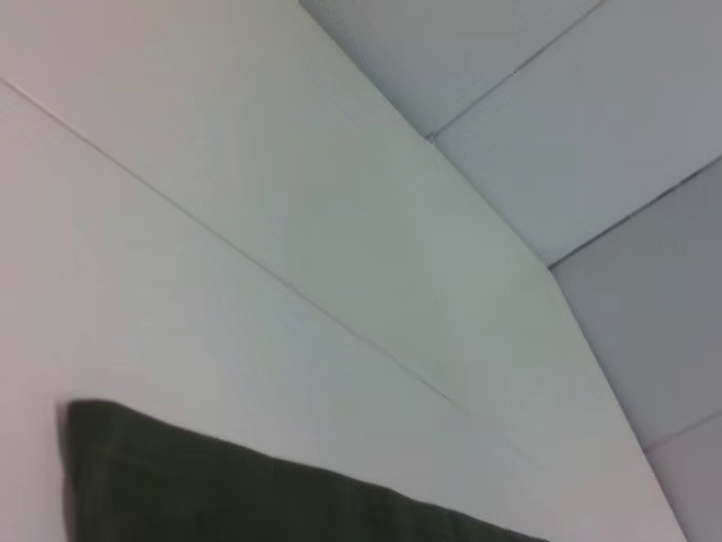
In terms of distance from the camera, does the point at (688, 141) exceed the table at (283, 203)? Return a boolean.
true
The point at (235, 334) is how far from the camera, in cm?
approx. 34.0 centimeters
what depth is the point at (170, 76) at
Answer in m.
approx. 0.452 meters
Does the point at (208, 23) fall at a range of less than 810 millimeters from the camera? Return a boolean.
true
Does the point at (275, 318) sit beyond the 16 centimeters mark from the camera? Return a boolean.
true
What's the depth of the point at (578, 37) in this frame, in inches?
approx. 37.1 inches
